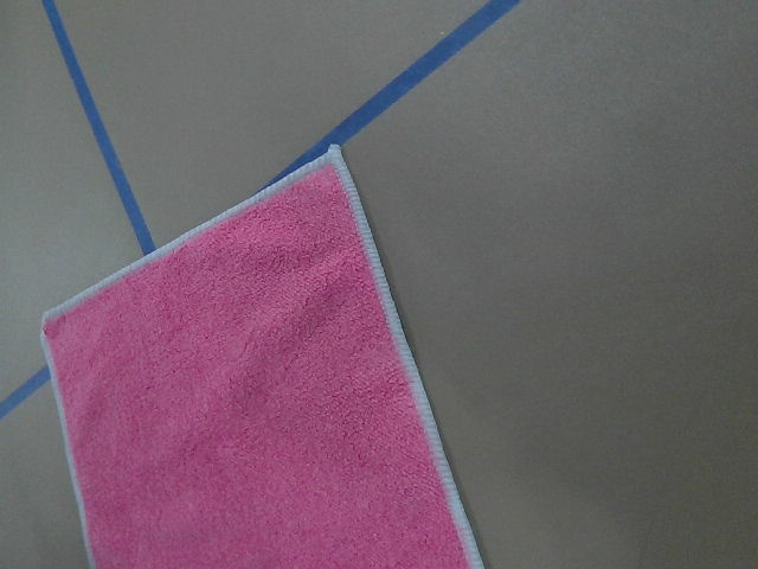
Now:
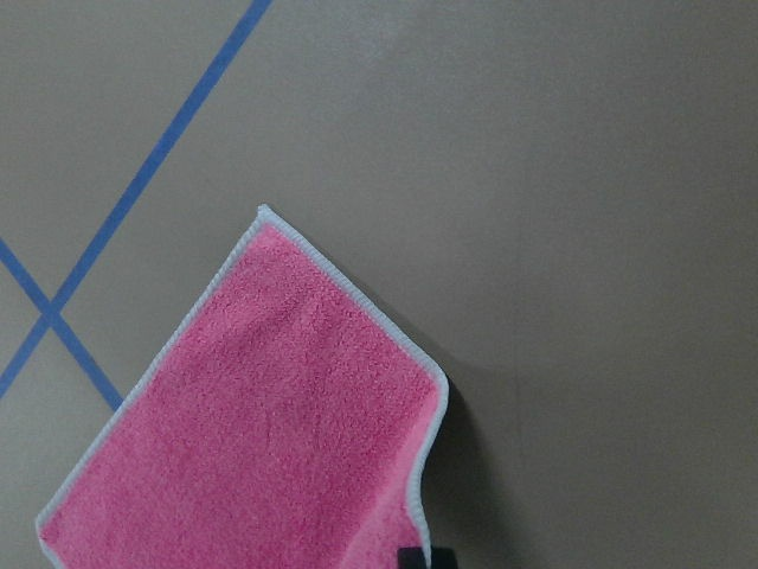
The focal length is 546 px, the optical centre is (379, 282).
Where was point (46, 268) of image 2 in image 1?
[168, 233]
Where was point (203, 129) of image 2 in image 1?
[367, 145]
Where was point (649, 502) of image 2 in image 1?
out of view
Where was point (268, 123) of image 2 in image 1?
[442, 163]
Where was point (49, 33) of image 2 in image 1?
out of view
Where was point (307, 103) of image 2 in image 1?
[493, 156]
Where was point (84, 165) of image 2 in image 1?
[231, 140]
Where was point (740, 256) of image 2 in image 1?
out of view
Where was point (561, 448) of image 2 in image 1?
out of view
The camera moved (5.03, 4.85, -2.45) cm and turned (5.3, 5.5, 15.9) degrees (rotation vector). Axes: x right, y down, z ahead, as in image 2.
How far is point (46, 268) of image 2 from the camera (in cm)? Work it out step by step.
Same point in image 1: (168, 233)
Lens distortion: small
Without the rotation = (168, 233) rotated by (-5.3, -5.5, -15.9) degrees = (107, 352)
Shift in y = 352 − 268 = 84 px
Pixels from centre = 352 − 282 = 70 px
Depth = (focal length × move down − pixels from centre × move ahead) / shift = (546 × 4.85 − 70 × (-2.45)) / 84 = (2648.1 − (-171.5)) / 84 = 2819.6 / 84 = 33.6 cm
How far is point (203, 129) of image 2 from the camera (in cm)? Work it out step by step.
Same point in image 1: (367, 145)
Lens distortion: small
Without the rotation = (367, 145) rotated by (-5.3, -5.5, -15.9) degrees = (286, 212)
Shift in x = 286 − 203 = 83 px
Pixels from centre = 286 − 379 = -93 px
Depth = (focal length × move right − pixels from centre × move ahead) / shift = (546 × 5.03 − (-93) × (-2.45)) / 83 = (2746.38 − 227.85) / 83 = 2518.53 / 83 = 30.3 cm
